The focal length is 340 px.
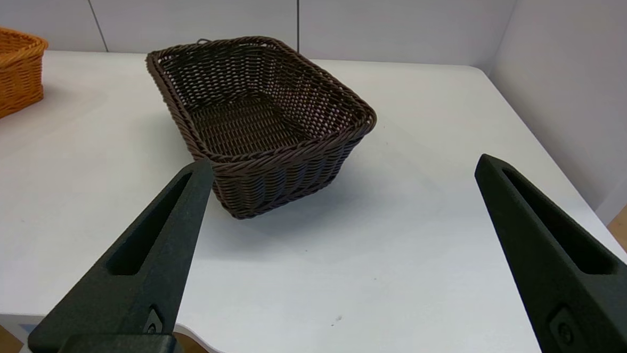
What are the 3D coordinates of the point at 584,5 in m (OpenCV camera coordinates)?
(0.392, -0.247, 0.501)

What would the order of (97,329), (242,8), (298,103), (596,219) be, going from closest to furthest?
(97,329)
(596,219)
(298,103)
(242,8)

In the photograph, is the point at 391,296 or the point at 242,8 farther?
the point at 242,8

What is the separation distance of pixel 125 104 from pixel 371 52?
48.6 cm

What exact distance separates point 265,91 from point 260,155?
0.958ft

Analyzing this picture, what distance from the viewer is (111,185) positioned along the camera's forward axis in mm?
407

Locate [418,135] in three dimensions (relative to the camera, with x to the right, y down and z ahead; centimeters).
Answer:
(15.7, -6.1, 51.2)

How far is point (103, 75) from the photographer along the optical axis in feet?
2.165

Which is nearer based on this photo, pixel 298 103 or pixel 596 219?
pixel 596 219

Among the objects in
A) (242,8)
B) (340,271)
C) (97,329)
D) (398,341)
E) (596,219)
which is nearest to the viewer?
(97,329)

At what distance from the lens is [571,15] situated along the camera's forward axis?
52.6 cm

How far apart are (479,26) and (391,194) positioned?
0.497 metres

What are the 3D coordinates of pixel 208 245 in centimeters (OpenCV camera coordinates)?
(-10.4, 6.9, 33.9)

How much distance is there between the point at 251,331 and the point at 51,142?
1.369 ft

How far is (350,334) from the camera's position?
27.1cm

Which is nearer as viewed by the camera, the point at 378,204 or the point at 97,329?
the point at 97,329

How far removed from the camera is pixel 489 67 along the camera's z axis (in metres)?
0.746

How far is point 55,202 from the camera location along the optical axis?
0.383m

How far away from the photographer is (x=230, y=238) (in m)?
0.348

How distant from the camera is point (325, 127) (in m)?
0.456

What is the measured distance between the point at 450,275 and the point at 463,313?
3.8 centimetres

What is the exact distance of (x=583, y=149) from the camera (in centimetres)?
49.1

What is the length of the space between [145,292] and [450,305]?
28.2 cm
